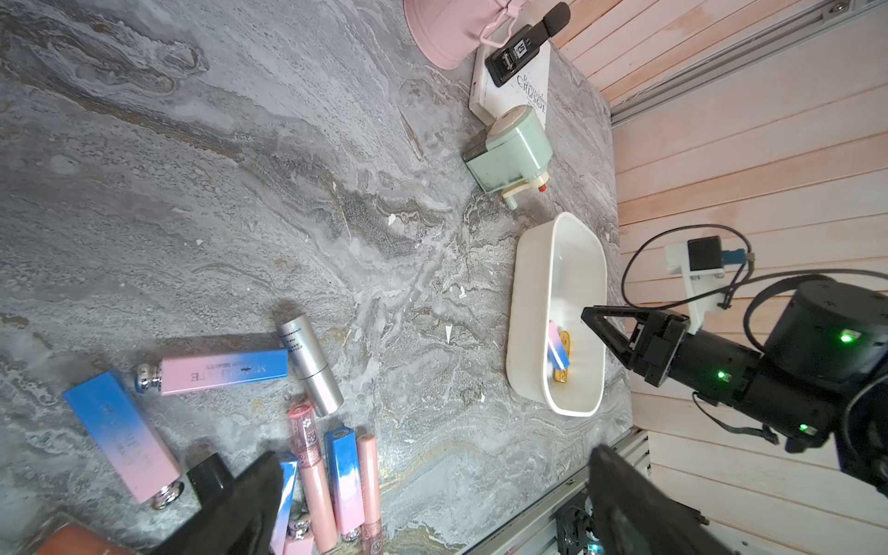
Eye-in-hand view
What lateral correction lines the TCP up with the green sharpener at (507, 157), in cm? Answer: 7.9 centimeters to the right.
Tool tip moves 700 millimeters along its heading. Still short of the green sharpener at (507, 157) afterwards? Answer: No
